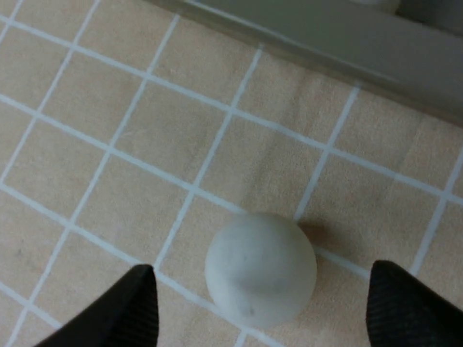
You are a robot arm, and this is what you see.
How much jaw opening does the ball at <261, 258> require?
3.8 centimeters
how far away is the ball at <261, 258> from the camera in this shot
14.2 centimeters
